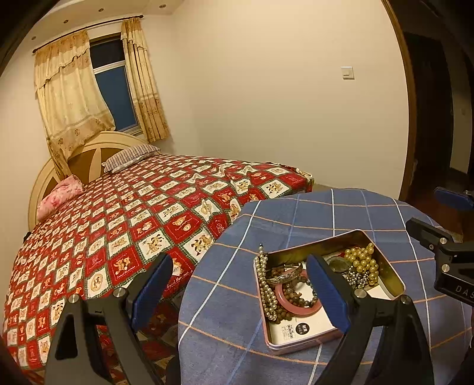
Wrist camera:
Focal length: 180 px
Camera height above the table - 26.0 cm
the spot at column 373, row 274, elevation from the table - 2.5 cm
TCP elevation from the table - 16.3 cm
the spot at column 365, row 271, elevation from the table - 2.3 cm
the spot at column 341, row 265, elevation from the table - 2.2 cm
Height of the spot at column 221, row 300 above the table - 0.0 cm
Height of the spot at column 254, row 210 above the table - 1.8 cm
